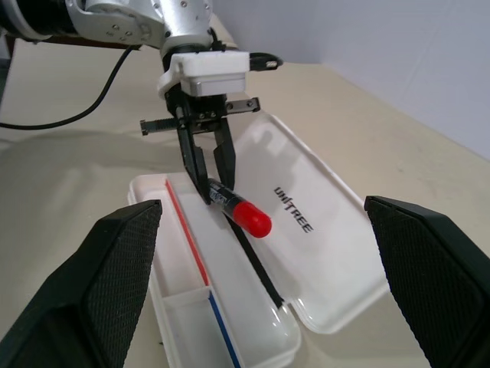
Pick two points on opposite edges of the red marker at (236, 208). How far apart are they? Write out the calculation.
Actual span ≈ 1.7 cm
Edges: (230, 217), (244, 199)
Span in pixels = √((244 − 230)² + (217 − 199)²) = 23 px
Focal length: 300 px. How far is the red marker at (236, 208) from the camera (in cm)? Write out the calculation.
Depth = focal length × actual span ÷ span in pixels = 300 × 1.7 ÷ 23 = 22.2 cm
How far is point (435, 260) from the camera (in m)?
0.067
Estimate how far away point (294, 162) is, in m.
0.299
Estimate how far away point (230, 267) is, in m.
0.254
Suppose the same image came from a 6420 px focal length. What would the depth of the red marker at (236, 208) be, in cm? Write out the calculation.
Depth = focal length × actual span ÷ span in pixels = 6420 × 1.7 ÷ 23 = 474.5 cm
